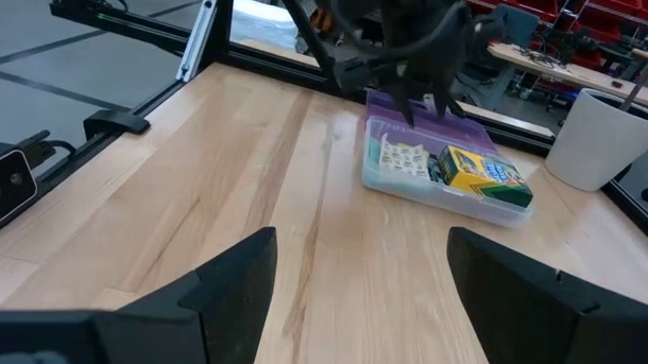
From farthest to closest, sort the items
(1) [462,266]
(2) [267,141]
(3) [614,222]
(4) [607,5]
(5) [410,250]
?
(4) [607,5] → (3) [614,222] → (2) [267,141] → (5) [410,250] → (1) [462,266]

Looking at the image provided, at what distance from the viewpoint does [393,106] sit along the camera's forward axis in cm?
54.7

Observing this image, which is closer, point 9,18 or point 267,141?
point 267,141

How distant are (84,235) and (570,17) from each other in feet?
15.359

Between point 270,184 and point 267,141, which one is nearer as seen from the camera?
point 270,184

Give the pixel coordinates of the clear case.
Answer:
[445, 187]

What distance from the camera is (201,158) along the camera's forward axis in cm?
37.9

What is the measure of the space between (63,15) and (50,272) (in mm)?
549

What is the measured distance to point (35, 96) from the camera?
1744 mm

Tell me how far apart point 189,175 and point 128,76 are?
2190mm

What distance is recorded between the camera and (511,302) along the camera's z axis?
0.075m

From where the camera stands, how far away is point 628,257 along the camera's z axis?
1.443 ft

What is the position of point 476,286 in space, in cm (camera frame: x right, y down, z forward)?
(4.0, 2.7, 8.9)

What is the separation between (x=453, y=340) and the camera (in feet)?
0.902

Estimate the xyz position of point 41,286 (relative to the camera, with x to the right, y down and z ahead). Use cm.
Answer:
(-18.6, 6.9, 22.9)

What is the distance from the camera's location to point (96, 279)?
241 millimetres

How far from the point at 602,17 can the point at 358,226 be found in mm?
4709

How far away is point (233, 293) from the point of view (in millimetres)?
71
